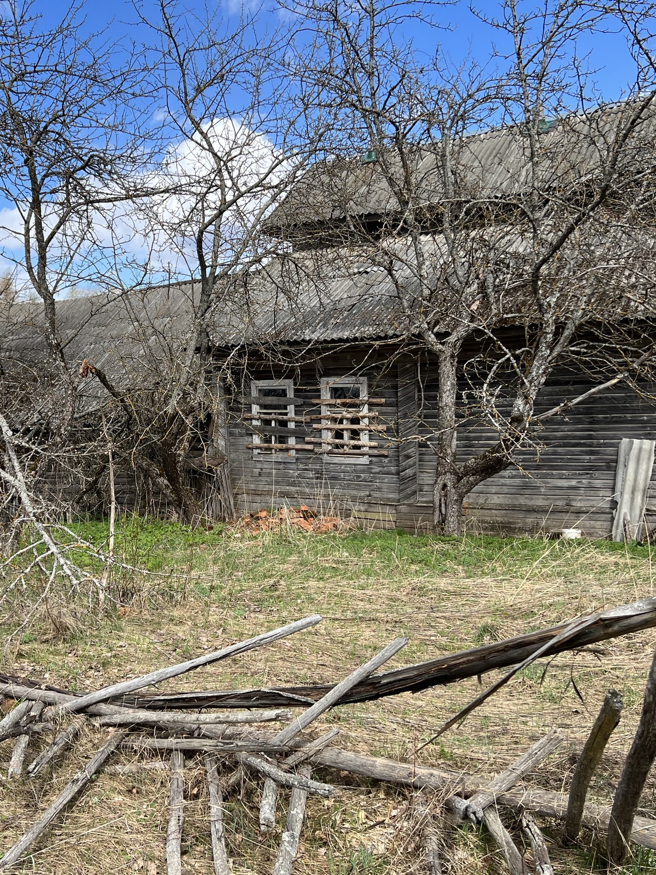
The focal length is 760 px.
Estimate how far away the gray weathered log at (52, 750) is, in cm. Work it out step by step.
Edge pixels: (84, 718), (28, 776)
Real size: about 41.0 cm
Size in the image = sqrt((84 - 28)^2 + (776 - 718)^2) = 81 px
Distance from the camera = focal length * real size / size in the image = 760 * 41.0 / 81 = 384.7 cm
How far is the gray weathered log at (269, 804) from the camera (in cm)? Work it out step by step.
Edge pixels: (269, 778), (264, 832)
Real size: about 23.4 cm
Size in the image = sqrt((269 - 264)^2 + (832 - 778)^2) = 54 px
Distance from the camera = focal length * real size / size in the image = 760 * 23.4 / 54 = 329.3 cm
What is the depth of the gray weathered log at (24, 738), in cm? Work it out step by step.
Edge pixels: (38, 700), (11, 778)
Real size: about 41.9 cm
Size in the image = sqrt((38 - 11)^2 + (778 - 700)^2) = 83 px
Distance from the camera = focal length * real size / size in the image = 760 * 41.9 / 83 = 383.7 cm
